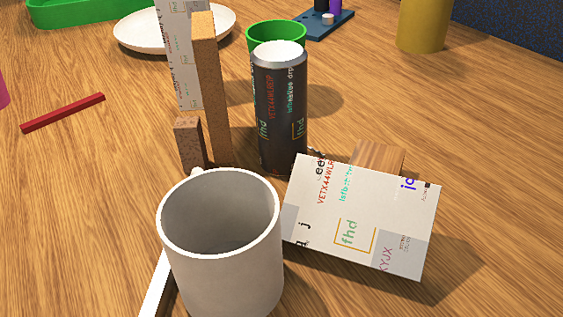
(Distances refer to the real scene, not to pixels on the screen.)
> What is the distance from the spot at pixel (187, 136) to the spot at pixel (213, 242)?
117 millimeters
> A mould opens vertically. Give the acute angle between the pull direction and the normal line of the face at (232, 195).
90°
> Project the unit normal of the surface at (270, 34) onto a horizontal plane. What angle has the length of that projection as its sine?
84°
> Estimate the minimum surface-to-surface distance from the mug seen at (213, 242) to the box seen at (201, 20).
79 millimeters
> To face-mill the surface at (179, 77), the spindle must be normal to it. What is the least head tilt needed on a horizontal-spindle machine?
0°
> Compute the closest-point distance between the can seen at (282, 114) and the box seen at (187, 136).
59 millimeters
